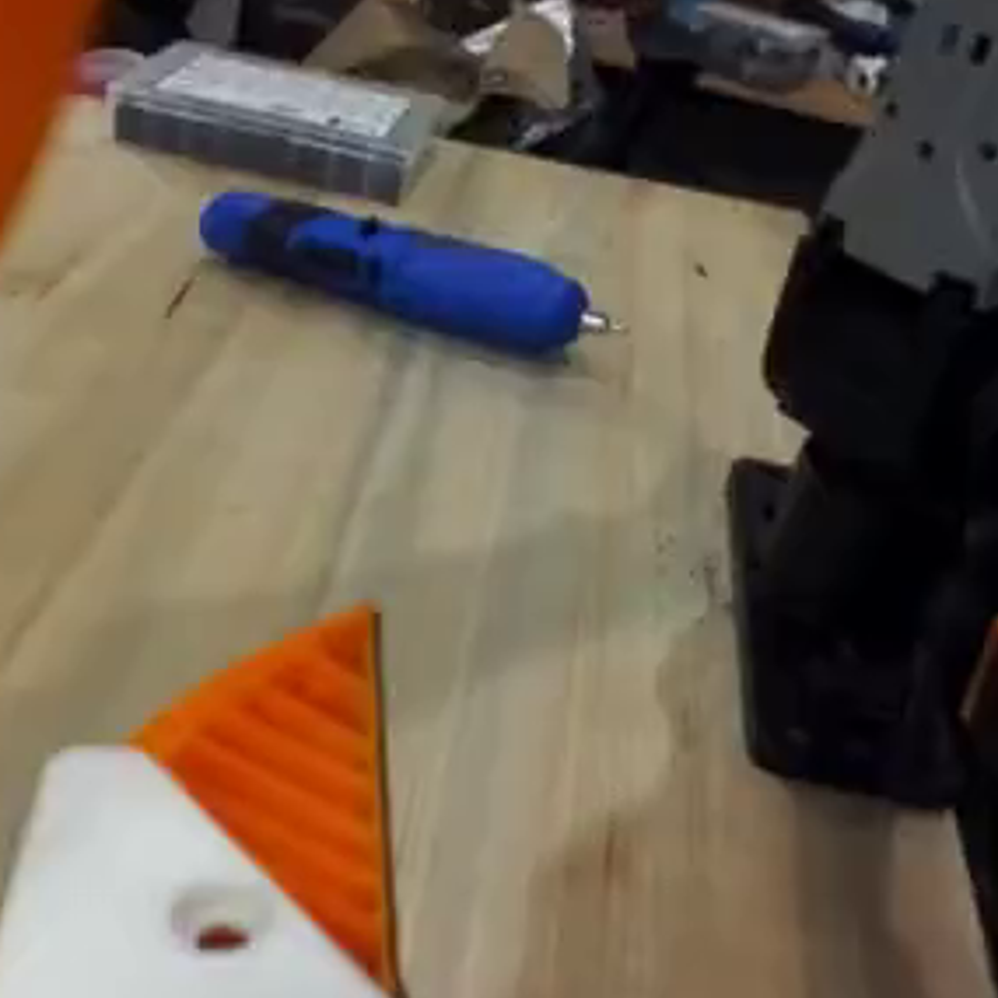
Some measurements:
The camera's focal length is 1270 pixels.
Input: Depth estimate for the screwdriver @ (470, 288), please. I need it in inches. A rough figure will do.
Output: 25
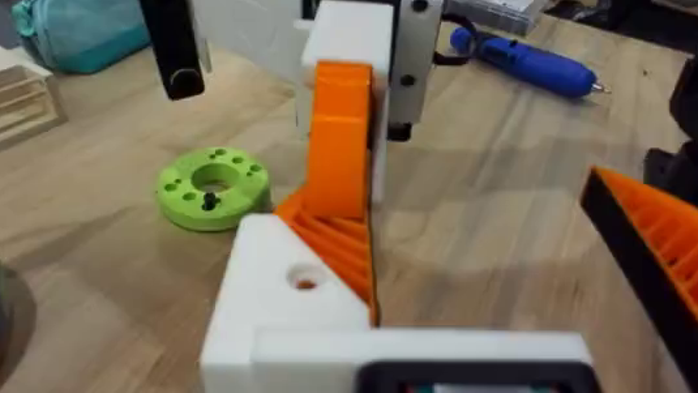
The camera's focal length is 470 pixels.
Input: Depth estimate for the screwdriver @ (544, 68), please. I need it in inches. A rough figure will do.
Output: 24
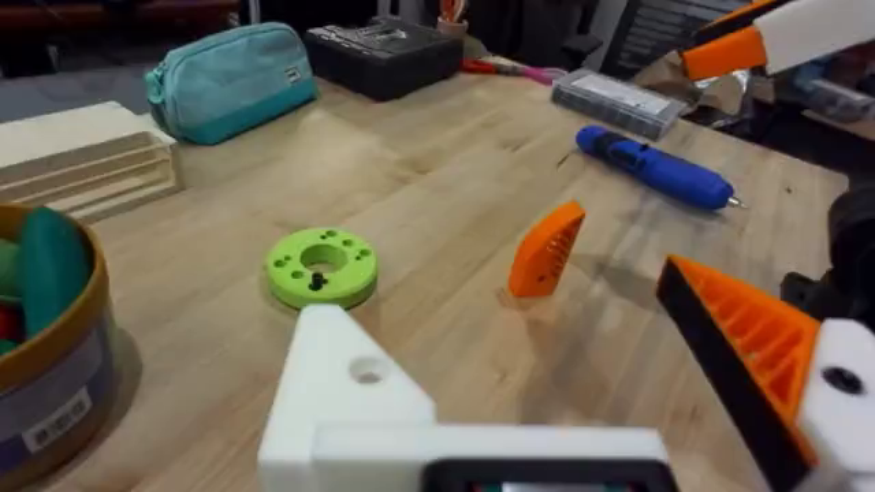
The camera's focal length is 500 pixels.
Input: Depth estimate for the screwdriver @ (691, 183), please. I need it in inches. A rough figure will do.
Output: 23
